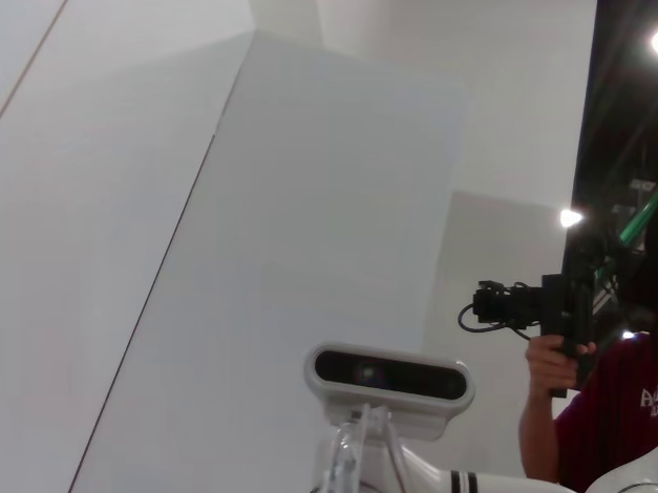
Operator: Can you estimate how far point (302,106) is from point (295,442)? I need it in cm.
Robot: 53
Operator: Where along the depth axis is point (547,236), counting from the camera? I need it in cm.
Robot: 206
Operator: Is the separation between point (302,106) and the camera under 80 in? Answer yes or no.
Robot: Yes.
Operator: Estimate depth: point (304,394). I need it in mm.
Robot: 840
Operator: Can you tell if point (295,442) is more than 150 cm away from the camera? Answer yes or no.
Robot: No.
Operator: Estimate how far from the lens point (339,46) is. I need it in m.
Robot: 1.79
